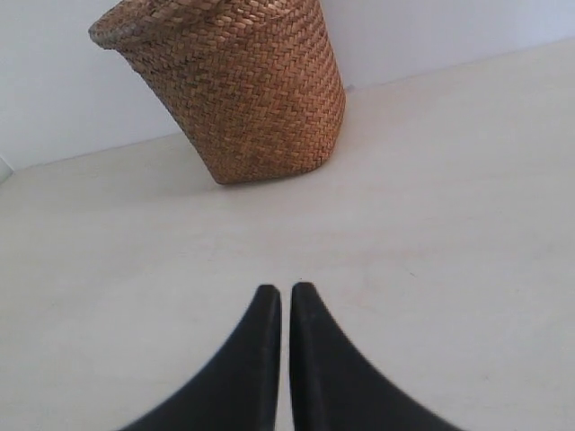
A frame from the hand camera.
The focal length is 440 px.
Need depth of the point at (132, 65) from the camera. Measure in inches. roughly 18.7 inches
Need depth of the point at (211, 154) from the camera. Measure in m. roughly 0.534 metres
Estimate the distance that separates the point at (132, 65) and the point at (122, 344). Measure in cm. roughly 28.5 centimetres
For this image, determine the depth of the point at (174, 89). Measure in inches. roughly 18.4 inches
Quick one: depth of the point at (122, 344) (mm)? roughly 425 millimetres
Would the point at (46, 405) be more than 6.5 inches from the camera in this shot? yes
